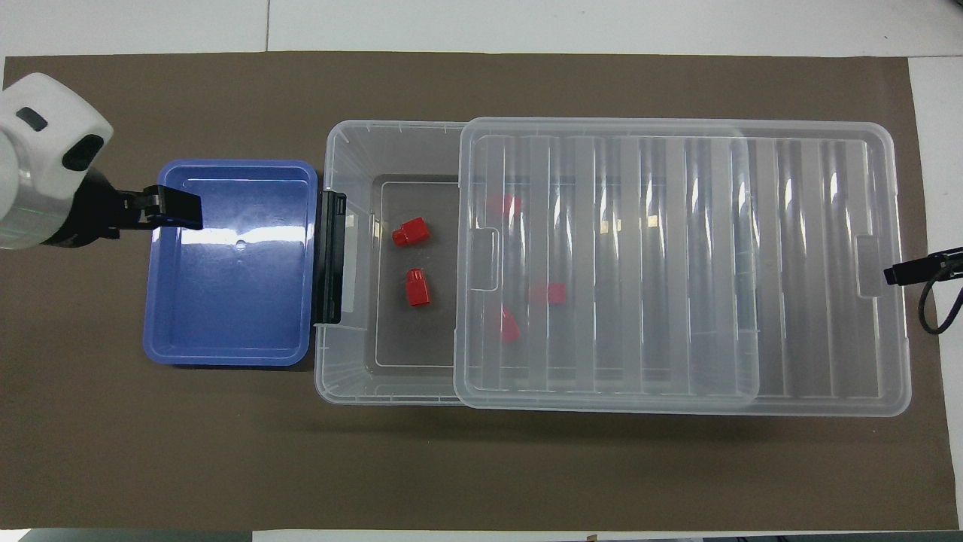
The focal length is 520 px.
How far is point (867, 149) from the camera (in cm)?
68.5
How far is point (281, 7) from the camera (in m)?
0.911
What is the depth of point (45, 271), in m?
0.857
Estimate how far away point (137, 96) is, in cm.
89.0
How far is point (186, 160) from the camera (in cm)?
85.7
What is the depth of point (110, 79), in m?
0.902
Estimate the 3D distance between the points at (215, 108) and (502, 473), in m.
0.779
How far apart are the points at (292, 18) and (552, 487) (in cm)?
91.1
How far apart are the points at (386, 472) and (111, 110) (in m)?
0.773
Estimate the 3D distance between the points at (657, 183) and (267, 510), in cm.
76.9
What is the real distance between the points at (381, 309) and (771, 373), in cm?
57.1
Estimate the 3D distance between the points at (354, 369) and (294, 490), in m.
0.210
